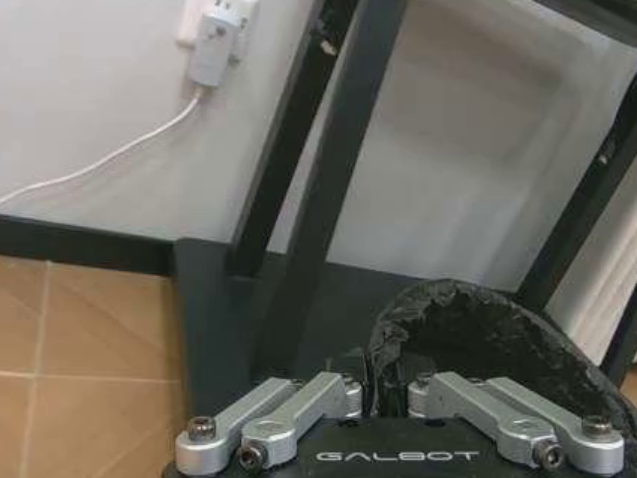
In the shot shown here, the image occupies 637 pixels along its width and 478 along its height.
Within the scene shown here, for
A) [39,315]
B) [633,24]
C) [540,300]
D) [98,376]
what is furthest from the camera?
[540,300]

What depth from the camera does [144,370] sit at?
28.92 inches

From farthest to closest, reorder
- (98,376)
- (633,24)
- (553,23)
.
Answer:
(553,23), (98,376), (633,24)

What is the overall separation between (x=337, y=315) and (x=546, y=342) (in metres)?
0.549

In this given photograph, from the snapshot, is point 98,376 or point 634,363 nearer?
point 98,376

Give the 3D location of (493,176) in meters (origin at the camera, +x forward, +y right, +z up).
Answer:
(1.019, 0.308, 0.110)

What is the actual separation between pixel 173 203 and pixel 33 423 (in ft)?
1.170

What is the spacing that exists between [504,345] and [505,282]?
3.008 ft

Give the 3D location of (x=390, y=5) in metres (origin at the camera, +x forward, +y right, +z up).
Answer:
(0.548, 0.068, 0.220)

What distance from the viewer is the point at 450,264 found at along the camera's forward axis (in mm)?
1097

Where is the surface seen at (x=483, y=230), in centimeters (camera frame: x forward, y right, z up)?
(107.8, 30.5, 1.7)

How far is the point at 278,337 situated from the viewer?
0.636m

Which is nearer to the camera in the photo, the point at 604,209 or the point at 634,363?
the point at 604,209

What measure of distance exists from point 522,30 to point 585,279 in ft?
1.453

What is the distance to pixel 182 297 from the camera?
29.15 inches

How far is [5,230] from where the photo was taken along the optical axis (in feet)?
2.668

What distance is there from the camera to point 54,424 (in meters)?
0.622

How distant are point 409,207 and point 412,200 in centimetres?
1.5

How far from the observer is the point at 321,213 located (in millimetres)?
601

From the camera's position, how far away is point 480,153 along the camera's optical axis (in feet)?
3.233

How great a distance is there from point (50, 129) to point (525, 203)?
78.8cm

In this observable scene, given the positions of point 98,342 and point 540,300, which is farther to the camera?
point 540,300

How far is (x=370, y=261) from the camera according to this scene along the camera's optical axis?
3.398 ft
